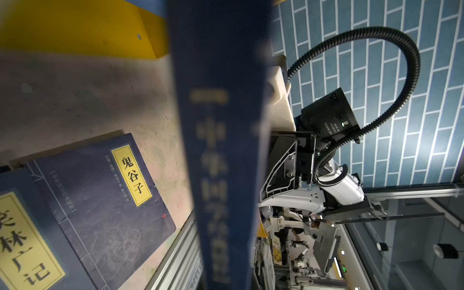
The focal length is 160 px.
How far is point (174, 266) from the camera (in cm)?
34.2
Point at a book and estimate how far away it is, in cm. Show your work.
Location: (95, 184)
Edges: (78, 148), (136, 269)
Span in the image = √((136 − 78)² + (269 − 148)²) = 134 px
Actual span ≈ 17.9 cm
Depth = focal length × actual span / span in the image = 160 × 17.9 / 134 = 21.4 cm
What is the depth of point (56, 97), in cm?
19.8
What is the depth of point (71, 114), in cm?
21.0
